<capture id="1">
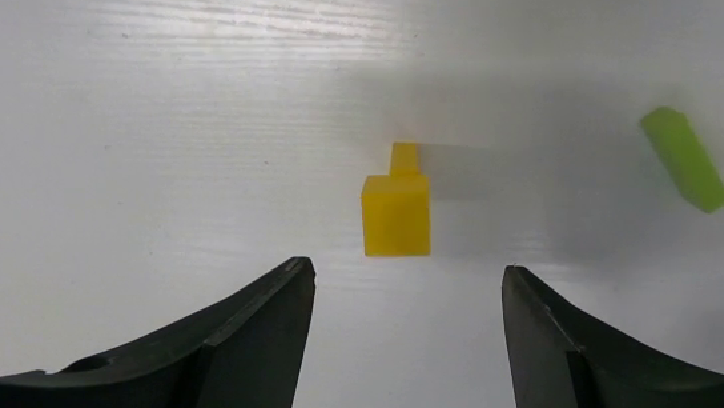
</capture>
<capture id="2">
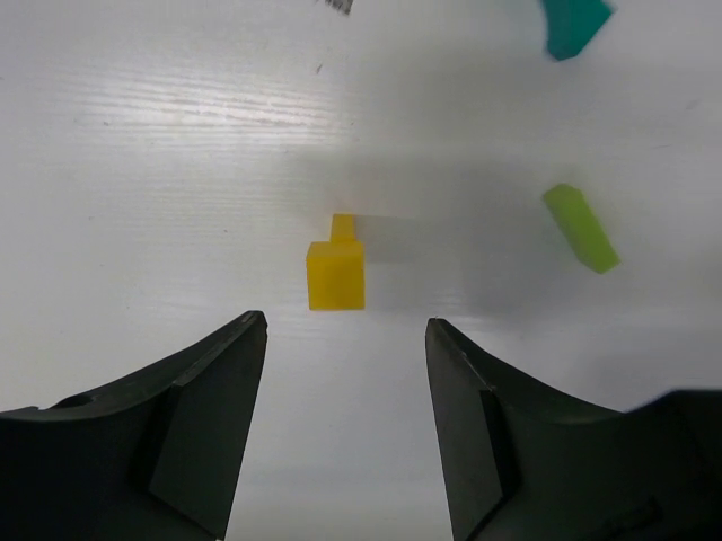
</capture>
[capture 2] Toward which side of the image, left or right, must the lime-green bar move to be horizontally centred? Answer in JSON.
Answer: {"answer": "left"}
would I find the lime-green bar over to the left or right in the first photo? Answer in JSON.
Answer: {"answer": "right"}
